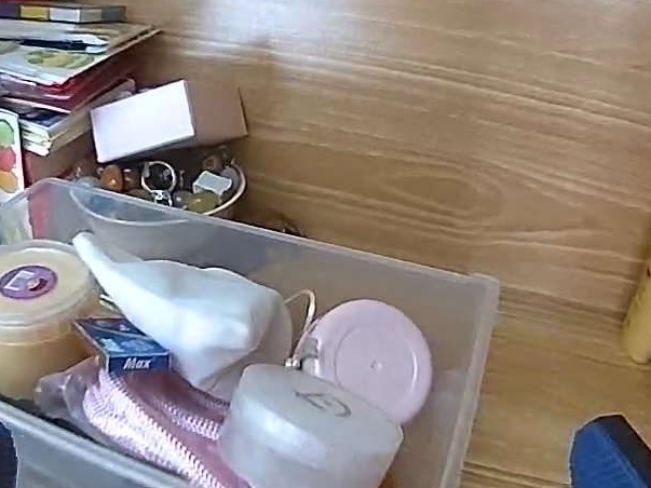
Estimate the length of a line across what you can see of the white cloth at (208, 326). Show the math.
True size: about 9.0 cm
Edge pixels: (93, 276), (283, 359)
Size in the image = sqrt((283 - 93)^2 + (359 - 276)^2) = 207 px
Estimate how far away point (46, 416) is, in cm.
25.1
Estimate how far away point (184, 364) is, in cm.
25.5
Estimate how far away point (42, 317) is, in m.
0.272
